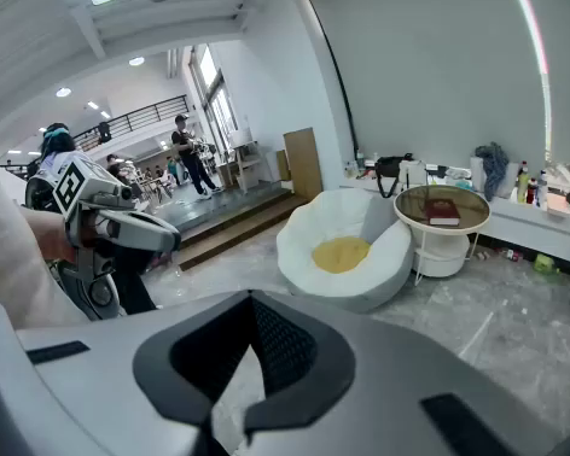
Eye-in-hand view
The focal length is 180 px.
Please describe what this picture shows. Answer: The picture shows a bright indoor space with a white padded seat, a small round table, a ledge holding assorted items, and people near a raised platform, viewed past gripper hardware in the foreground.
Which would the camera see as farther away: the spot at pixel (x=292, y=98) or the person near (x=187, y=151)? Reply in plain English. Answer: The person near (x=187, y=151), I'd say.
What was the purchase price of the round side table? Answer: The purchase price of the table cannot be determined from the photograph.
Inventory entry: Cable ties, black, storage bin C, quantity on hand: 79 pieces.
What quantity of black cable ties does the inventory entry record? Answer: The inventory entry records 79 pieces.
So how far is the spot at pixel (x=292, y=98) from the person near (x=187, y=151)? Roughly is fine. Reply in plain English. Answer: roughly 7 ft
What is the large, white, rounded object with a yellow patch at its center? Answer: A bean bag chair
